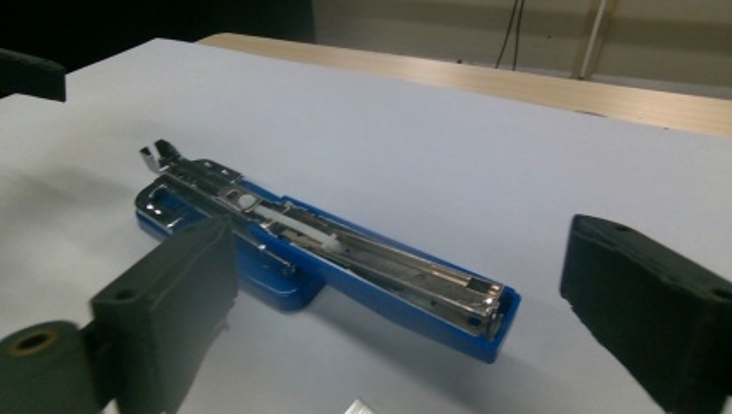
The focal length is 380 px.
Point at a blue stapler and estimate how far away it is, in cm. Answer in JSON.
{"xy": [302, 250], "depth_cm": 15.3}
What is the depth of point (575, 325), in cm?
15.0
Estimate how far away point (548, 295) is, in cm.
16.1
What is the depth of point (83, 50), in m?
0.750
